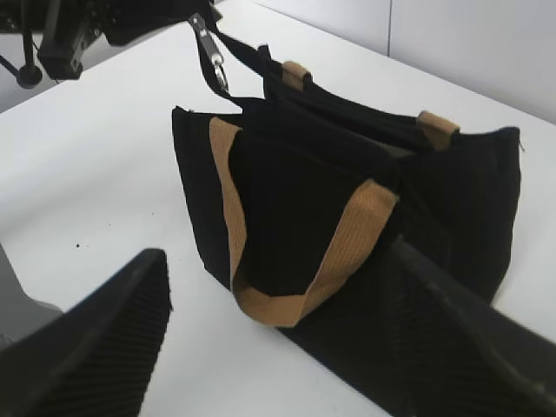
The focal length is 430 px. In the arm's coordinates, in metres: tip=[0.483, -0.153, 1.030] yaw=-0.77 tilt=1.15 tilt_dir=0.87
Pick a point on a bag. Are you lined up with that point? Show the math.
Bag: at (347, 218)
Spot straight below the gripper: below the image
Error right in the image ≈ 0.032 m
Error up in the image ≈ 0.095 m
Image right, in the arm's axes = (cos(yaw), sin(yaw)) = (cos(-0.77), sin(-0.77)) = (0.718, -0.696)
Image up, in the arm's axes = (-sin(yaw), cos(yaw)) = (0.696, 0.718)
Move = error right · image right + error up · image up = 0.032 · (0.718, -0.696) + 0.095 · (0.696, 0.718) = (0.089, 0.046) m
Target = tip + move = (0.483, -0.153) + (0.089, 0.046) = (0.572, -0.107) m
Length of the move = √(0.089² + 0.046²) = 0.100 m
Lined up (within 0.02 m)? 0.100 ≥ 0.02, so no
